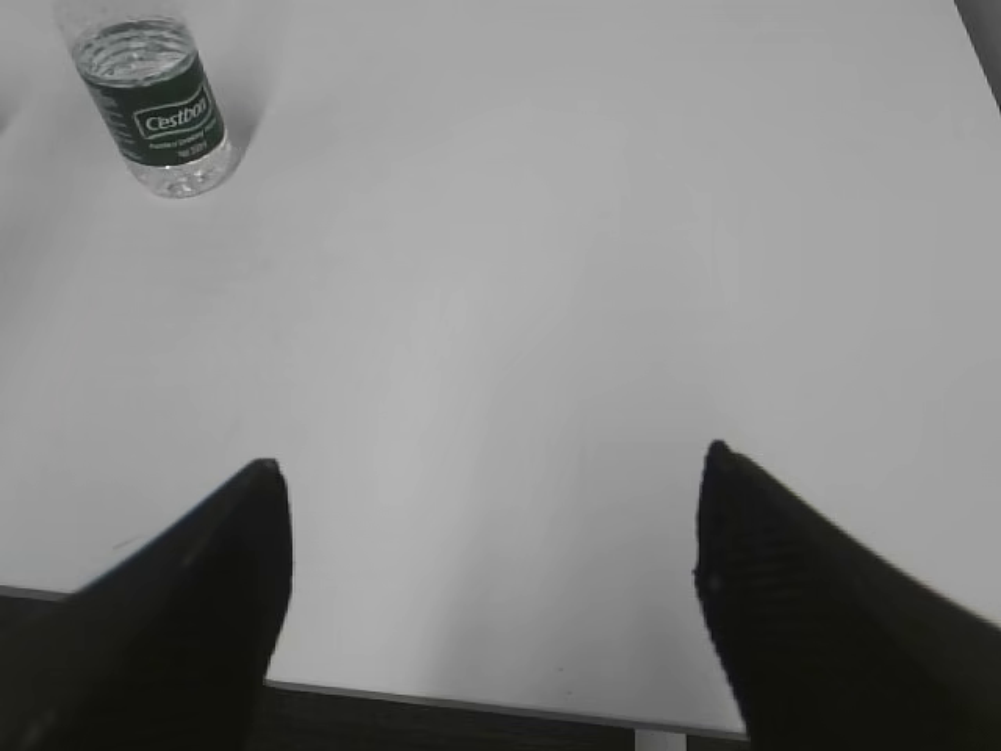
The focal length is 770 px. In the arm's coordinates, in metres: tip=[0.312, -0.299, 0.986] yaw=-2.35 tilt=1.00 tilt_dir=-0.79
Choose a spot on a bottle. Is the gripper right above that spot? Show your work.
Bottle: pixel (133, 50)
Spot straight below the gripper: (480, 715)
Gap right in the image: about -0.171 m
Gap up in the image: about 0.287 m
Image right, in the arm's axes = (cos(yaw), sin(yaw)) = (cos(-2.35), sin(-2.35)) = (-0.703, -0.711)
Image up, in the arm's axes = (-sin(yaw), cos(yaw)) = (0.711, -0.703)
Move = gap right * image right + gap up * image up = -0.171 * (-0.703, -0.711) + 0.287 * (0.711, -0.703) = (0.324, -0.080) m
Target = tip + move = (0.312, -0.299) + (0.324, -0.080) = (0.636, -0.379) m
Distance to move = sqrt(0.324^2 + (-0.080)^2) = 0.334 m
Lined up (within 0.02 m)? 0.334 >= 0.02, so no
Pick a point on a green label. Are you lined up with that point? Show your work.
Green label: pixel (165, 124)
Spot straight below the gripper: (480, 715)
Gap right in the image: about -0.168 m
Gap up in the image: about 0.281 m
Image right, in the arm's axes = (cos(yaw), sin(yaw)) = (cos(-2.35), sin(-2.35)) = (-0.703, -0.711)
Image up, in the arm's axes = (-sin(yaw), cos(yaw)) = (0.711, -0.703)
Move = gap right * image right + gap up * image up = -0.168 * (-0.703, -0.711) + 0.281 * (0.711, -0.703) = (0.318, -0.078) m
Target = tip + move = (0.312, -0.299) + (0.318, -0.078) = (0.630, -0.377) m
Distance to move = sqrt(0.318^2 + (-0.078)^2) = 0.327 m
Lined up (within 0.02 m)? 0.327 >= 0.02, so no
